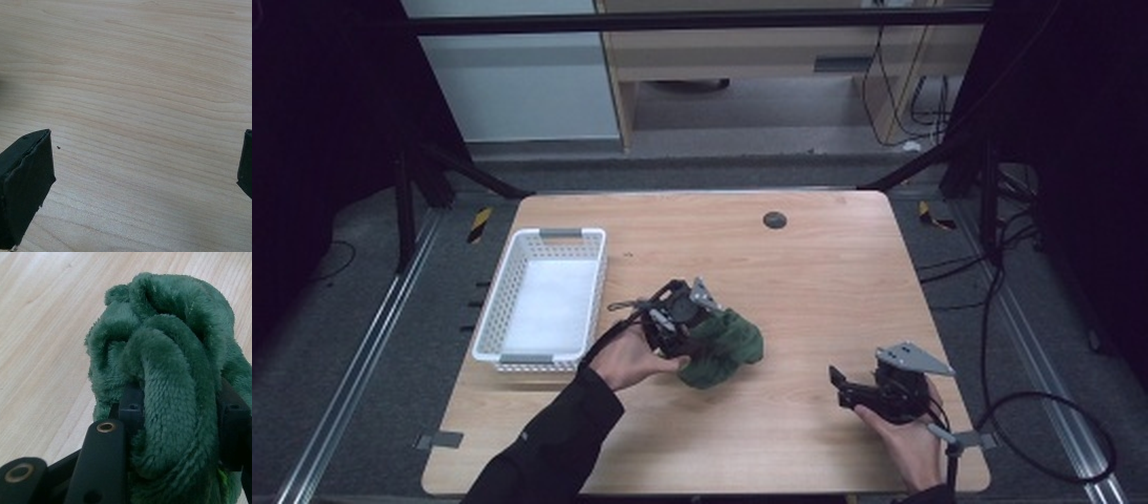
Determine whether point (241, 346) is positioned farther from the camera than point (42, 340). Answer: no
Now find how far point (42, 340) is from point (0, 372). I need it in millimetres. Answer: ~48 millimetres
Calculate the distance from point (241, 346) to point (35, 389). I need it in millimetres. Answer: ~191 millimetres
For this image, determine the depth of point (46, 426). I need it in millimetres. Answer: ~207 millimetres
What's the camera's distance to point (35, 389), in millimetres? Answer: ~217 millimetres
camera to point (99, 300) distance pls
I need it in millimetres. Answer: ~227 millimetres
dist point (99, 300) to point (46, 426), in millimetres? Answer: ~127 millimetres
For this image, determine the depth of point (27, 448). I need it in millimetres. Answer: ~205 millimetres
